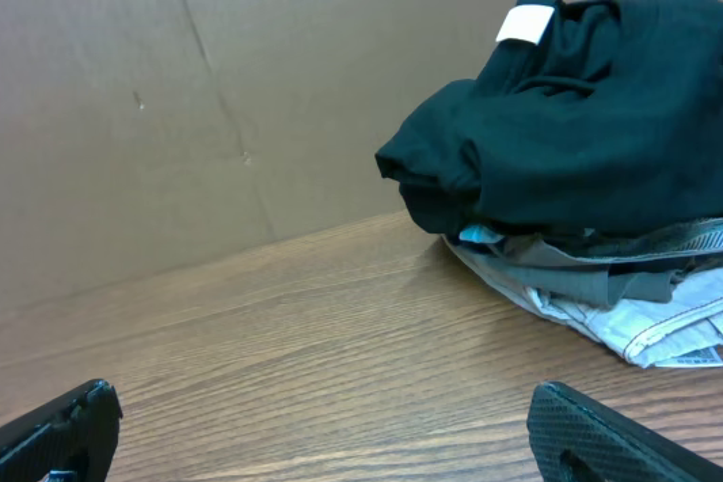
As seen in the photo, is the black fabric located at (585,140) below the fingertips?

no

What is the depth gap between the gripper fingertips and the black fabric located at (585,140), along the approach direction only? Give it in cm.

18.1

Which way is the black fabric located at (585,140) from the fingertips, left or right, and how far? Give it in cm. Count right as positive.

14.9

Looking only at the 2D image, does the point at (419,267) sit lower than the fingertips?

no

